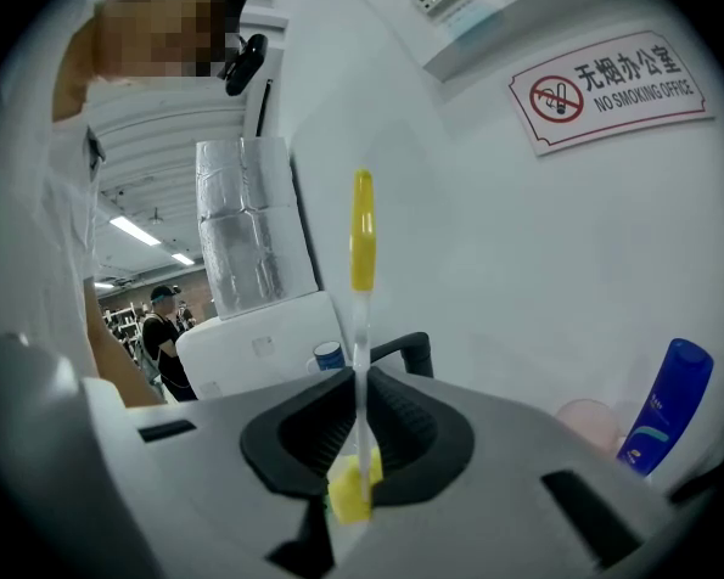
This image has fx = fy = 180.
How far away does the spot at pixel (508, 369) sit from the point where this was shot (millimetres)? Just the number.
221
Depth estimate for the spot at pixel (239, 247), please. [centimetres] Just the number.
54
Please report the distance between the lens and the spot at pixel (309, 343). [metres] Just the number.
0.57
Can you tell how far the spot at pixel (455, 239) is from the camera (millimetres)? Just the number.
252
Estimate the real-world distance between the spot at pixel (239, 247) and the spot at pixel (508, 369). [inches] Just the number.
29
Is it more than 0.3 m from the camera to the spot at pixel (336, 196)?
yes
